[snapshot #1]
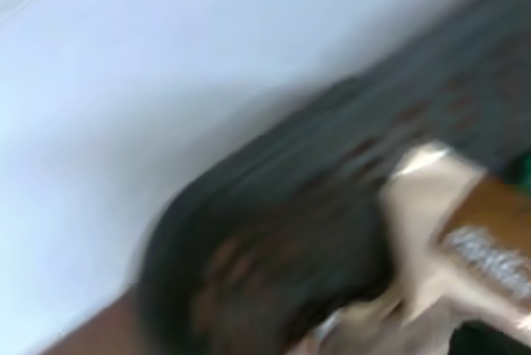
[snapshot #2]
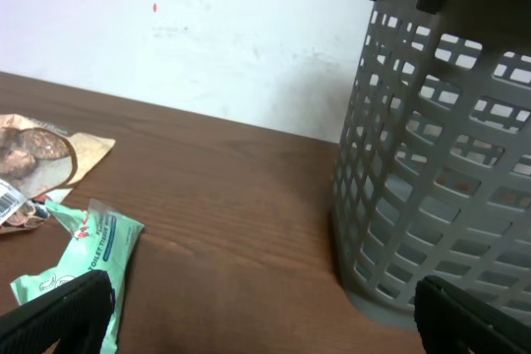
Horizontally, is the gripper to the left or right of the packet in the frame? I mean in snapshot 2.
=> right
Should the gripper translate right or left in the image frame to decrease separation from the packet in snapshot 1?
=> right
